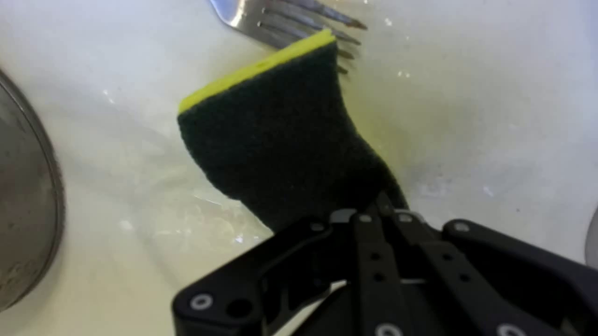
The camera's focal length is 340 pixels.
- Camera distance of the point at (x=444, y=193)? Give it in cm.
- 17.8cm
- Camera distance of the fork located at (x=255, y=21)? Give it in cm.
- 16.4cm
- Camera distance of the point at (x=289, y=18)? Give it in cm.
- 16.2cm
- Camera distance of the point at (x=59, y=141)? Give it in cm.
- 18.9cm
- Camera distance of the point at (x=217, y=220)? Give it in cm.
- 19.3cm
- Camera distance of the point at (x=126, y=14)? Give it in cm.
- 16.8cm
